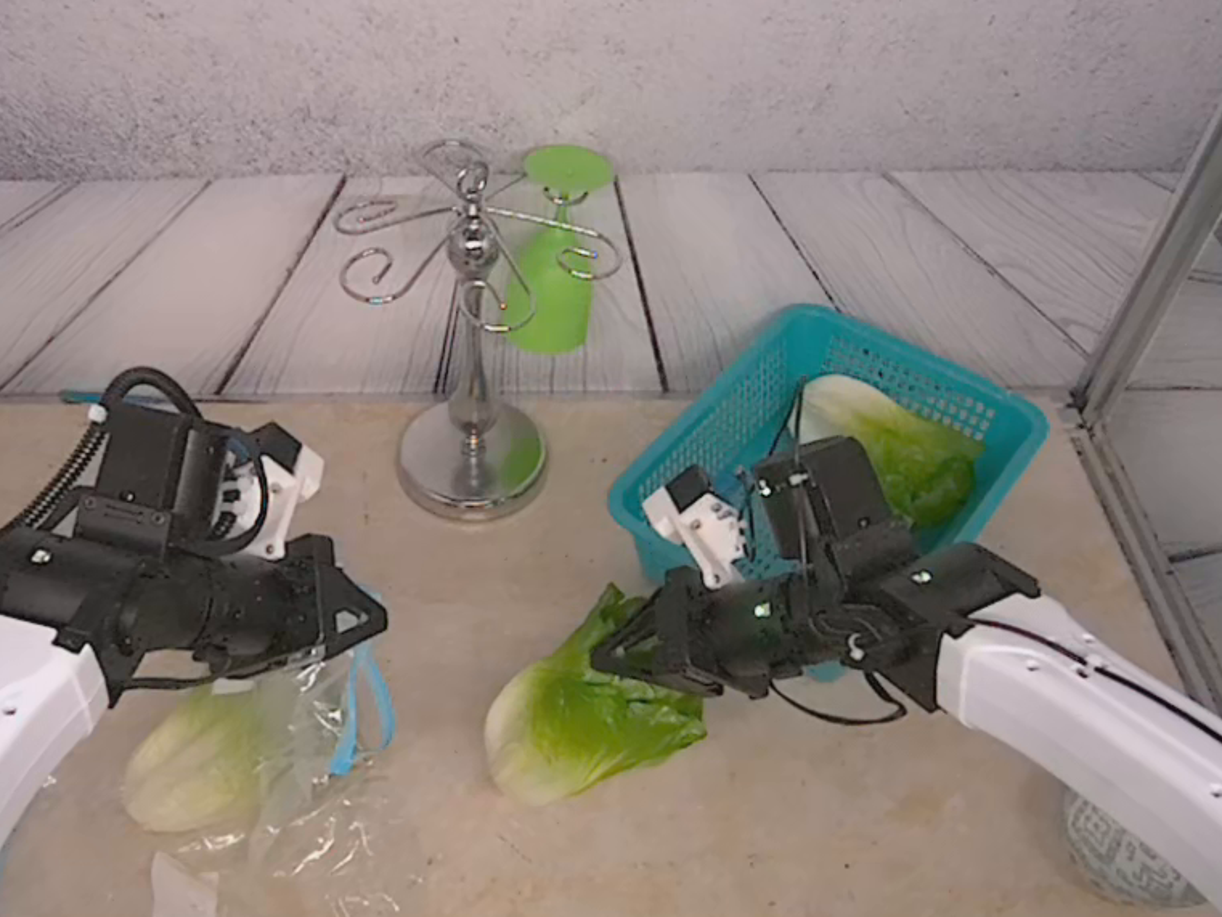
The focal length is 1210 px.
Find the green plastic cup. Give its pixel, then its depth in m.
(549, 285), 1.083 m
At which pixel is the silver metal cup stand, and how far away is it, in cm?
(484, 262), 97.6 cm
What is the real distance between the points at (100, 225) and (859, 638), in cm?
79.6
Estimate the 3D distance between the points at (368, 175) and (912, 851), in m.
0.72
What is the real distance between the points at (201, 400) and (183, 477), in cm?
66.1
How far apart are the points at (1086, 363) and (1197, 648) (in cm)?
31.0
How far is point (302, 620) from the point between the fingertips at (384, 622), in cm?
10.4
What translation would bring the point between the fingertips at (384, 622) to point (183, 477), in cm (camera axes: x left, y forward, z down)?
9.4, -15.1, -9.1
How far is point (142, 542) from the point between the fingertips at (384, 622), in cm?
21.2
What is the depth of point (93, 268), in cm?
115.6
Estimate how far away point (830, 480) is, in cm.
67.3
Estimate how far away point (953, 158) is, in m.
1.06
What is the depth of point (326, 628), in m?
0.67
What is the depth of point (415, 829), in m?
0.94
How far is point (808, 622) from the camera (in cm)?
69.6
